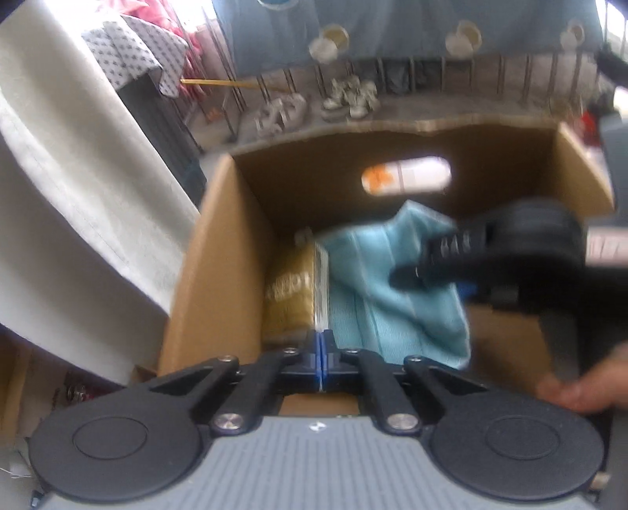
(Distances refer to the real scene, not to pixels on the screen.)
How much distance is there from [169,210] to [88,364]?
44.9 centimetres

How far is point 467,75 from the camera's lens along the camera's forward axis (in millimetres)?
1021

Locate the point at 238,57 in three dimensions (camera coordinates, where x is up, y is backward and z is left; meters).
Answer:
(1.039, -1.091, 0.376)

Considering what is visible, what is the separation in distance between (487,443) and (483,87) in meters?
1.58

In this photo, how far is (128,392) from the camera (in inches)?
2.77

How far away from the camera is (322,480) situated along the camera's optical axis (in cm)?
4.8

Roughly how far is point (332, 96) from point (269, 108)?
0.30 meters

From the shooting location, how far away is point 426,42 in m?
0.90

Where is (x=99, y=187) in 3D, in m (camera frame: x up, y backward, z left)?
(0.177, -0.465, 0.449)

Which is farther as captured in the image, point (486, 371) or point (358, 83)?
point (358, 83)

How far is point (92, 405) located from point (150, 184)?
2.255 ft

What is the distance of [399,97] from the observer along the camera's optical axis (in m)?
1.18

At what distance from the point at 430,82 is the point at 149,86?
1216 millimetres

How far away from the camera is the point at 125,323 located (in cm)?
63.0

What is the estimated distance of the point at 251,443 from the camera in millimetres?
59

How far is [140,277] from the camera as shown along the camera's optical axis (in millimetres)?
573

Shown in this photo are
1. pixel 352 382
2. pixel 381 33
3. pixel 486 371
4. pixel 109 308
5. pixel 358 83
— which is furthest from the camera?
pixel 358 83

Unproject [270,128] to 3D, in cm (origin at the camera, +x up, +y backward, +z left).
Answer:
(66.0, -121.0, 20.9)

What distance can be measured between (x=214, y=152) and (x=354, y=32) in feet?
2.83

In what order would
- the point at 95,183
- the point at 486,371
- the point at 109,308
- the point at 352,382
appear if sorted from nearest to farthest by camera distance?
the point at 352,382, the point at 486,371, the point at 95,183, the point at 109,308

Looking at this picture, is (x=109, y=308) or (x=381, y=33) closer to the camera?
(x=109, y=308)

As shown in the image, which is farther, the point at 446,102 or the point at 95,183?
the point at 446,102

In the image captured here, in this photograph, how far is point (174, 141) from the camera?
86.6cm
